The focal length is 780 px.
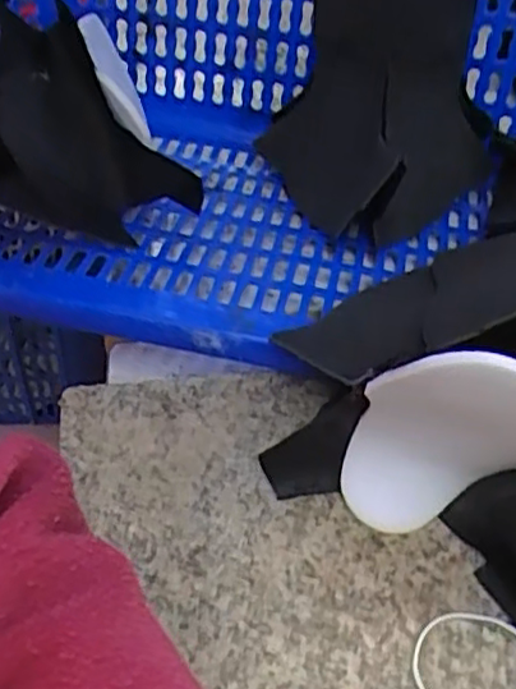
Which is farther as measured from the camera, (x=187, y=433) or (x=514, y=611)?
(x=187, y=433)

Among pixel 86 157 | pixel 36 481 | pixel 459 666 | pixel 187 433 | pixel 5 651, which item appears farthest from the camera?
pixel 86 157

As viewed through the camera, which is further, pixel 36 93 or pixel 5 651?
pixel 36 93

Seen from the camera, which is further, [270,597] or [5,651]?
[270,597]

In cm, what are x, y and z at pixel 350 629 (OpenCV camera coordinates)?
(4.1, 12.8, 34.6)

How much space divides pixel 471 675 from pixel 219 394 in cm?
18.9

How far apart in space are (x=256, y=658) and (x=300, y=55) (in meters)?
0.40

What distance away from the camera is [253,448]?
40.8 centimetres

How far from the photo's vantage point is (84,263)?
0.49 metres

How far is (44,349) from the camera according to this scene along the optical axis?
1.09 metres

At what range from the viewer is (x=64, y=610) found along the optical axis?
24.9 cm

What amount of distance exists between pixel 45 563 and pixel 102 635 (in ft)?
0.11

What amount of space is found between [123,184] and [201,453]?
0.19 metres

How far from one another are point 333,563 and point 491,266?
7.31 inches

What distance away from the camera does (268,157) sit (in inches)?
23.05

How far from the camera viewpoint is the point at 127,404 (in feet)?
1.40

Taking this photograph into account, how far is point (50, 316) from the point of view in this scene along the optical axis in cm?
45.3

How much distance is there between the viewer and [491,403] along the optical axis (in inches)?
12.60

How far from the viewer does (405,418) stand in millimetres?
354

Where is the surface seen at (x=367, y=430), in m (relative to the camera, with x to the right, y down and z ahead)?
(0.052, 0.041, 0.372)

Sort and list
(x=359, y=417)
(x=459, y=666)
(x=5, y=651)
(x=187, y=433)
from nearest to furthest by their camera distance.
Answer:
(x=5, y=651), (x=459, y=666), (x=359, y=417), (x=187, y=433)

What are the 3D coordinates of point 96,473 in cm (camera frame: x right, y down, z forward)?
(-8.4, 6.7, 39.9)

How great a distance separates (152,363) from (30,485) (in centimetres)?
21.9
